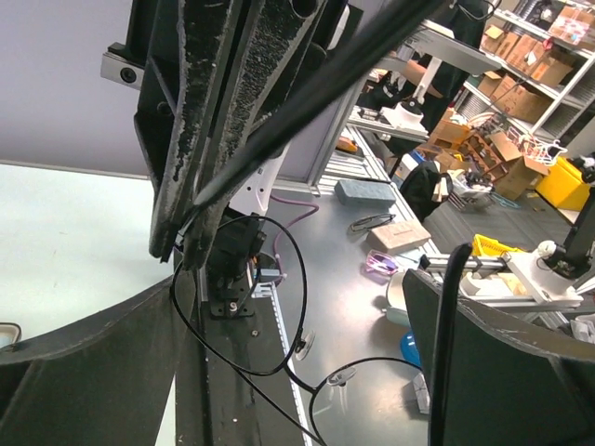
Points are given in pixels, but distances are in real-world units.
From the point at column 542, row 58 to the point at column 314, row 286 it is 4.127m.
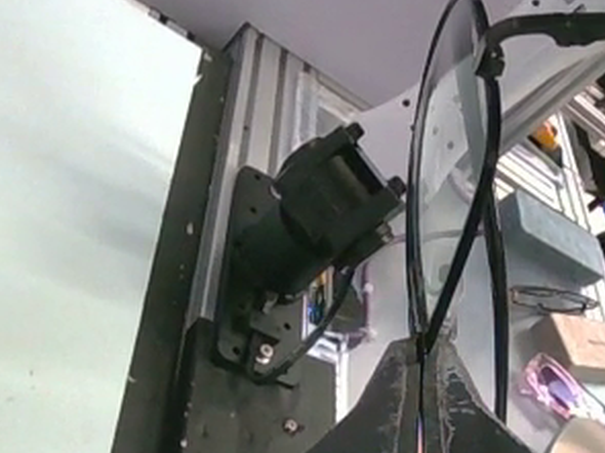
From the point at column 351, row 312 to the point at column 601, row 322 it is 0.367m.
